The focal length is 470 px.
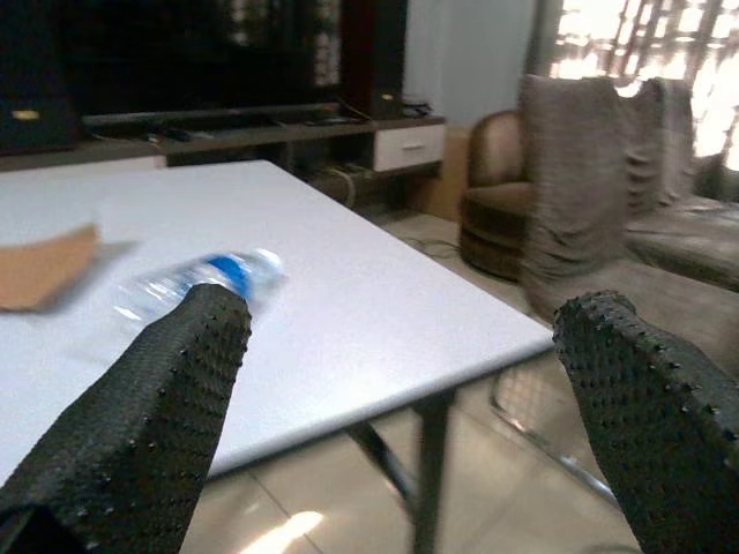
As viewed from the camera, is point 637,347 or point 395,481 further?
point 395,481

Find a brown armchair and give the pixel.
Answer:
(589, 174)

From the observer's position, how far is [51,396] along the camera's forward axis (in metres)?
0.29

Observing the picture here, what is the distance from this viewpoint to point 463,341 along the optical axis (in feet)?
1.25

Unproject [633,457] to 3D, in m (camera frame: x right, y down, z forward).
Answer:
(0.042, 0.030, 0.075)

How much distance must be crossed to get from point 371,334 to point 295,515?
786mm

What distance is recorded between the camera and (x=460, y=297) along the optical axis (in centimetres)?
44.7

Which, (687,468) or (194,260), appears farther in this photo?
(194,260)

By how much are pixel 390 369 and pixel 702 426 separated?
0.946ft

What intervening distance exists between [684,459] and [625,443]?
0.01 m

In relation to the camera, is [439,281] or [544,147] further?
[544,147]

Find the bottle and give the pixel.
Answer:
(229, 271)

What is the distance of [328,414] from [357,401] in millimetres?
23

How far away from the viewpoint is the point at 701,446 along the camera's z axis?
6.1 centimetres

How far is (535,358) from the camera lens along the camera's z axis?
39.3 centimetres

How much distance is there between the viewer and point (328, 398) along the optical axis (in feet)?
1.02

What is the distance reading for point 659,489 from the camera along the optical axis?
0.225ft

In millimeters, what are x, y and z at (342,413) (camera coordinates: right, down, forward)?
(-18, 91, 299)

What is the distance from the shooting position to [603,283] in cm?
109.5
